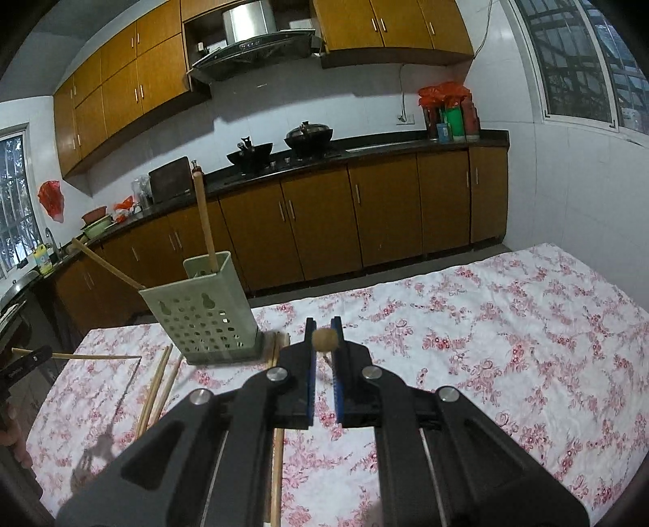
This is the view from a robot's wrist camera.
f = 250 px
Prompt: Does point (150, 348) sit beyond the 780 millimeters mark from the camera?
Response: no

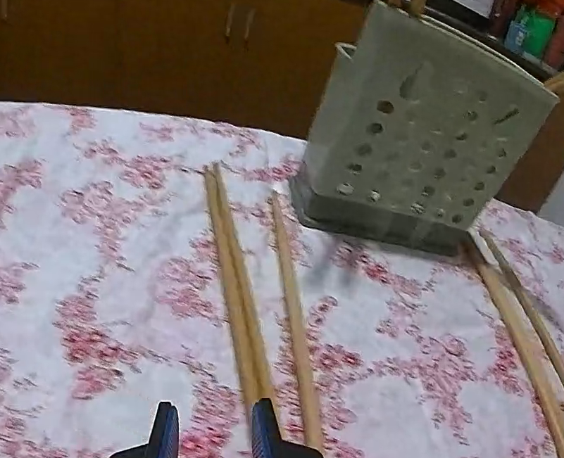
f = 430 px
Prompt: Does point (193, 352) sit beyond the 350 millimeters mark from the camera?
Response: no

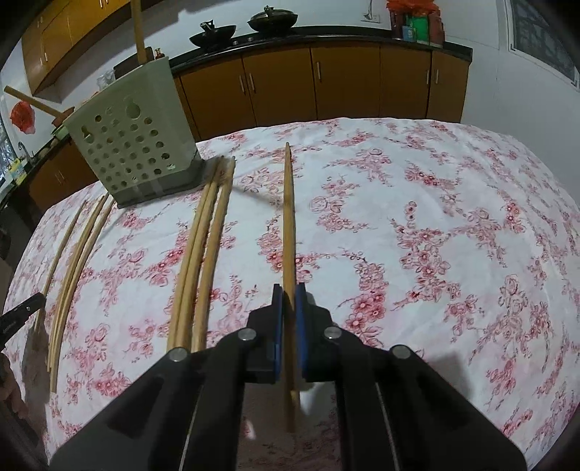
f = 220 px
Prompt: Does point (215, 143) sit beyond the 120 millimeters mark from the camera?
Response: yes

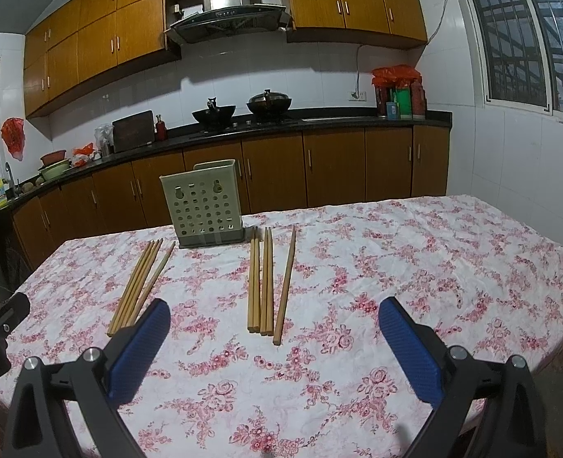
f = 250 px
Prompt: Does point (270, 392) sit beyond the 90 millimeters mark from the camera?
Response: yes

